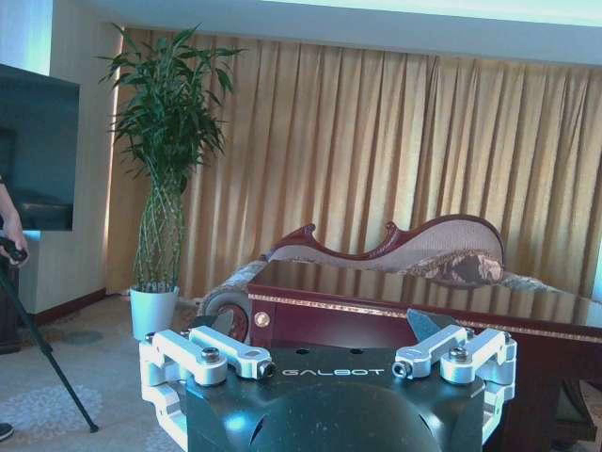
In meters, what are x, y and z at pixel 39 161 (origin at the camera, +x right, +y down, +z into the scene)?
(-1.614, -0.422, 2.254)

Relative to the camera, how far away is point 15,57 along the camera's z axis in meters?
2.418

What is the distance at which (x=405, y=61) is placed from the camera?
3045mm

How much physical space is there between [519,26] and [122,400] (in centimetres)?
310.4

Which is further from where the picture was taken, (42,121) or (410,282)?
(42,121)

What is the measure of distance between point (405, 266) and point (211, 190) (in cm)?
176.1

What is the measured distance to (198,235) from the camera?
3.253 metres

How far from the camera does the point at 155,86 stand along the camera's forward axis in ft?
7.744

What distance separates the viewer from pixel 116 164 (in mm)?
3198

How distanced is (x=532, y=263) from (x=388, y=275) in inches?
93.71

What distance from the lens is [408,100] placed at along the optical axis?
3061 mm

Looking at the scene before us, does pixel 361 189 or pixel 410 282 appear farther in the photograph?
pixel 361 189

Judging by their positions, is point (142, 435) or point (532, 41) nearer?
point (142, 435)

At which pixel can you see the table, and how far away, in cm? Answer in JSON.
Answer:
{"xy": [367, 327], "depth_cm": 103.7}

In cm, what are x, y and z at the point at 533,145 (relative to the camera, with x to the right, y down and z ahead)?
(192.0, -70.4, 305.3)

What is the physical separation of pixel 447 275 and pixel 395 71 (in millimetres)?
1772

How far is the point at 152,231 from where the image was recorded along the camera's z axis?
252.7cm

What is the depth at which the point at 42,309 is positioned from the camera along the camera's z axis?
260.7 cm
